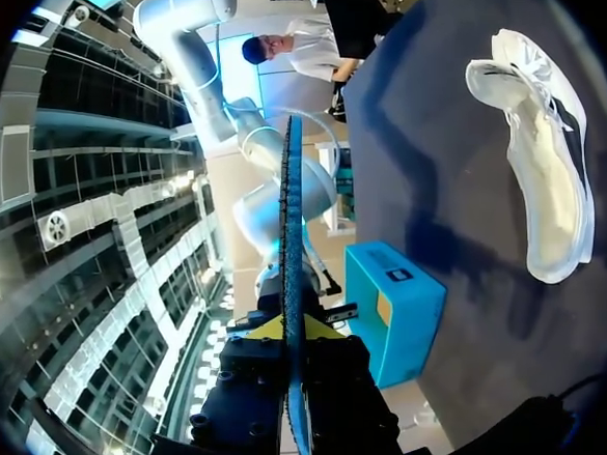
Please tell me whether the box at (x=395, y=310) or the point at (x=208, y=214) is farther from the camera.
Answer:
the point at (x=208, y=214)
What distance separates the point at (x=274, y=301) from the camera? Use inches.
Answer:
8.6 in
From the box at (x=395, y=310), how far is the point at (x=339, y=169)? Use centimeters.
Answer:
153.2 cm
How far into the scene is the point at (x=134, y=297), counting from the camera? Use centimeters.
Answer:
319.4 cm
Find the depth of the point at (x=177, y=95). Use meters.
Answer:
5.039 m
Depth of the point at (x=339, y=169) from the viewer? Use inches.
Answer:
69.4 in
